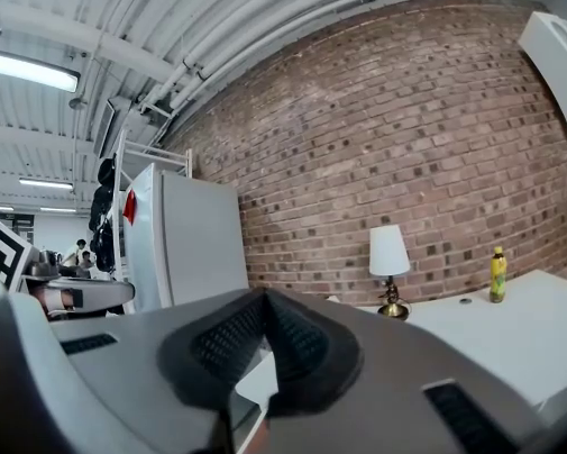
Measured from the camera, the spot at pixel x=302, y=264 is 94 cm away.
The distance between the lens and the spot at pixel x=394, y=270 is 57 cm.
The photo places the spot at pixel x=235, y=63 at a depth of 93 cm.
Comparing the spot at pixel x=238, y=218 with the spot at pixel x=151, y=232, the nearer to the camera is the spot at pixel x=151, y=232.
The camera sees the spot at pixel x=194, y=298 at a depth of 69 cm.
